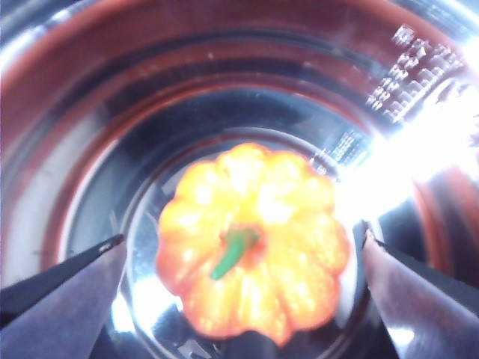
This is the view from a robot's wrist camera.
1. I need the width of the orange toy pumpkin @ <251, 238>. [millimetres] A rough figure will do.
69
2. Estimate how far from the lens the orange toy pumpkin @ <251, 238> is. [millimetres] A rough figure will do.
110
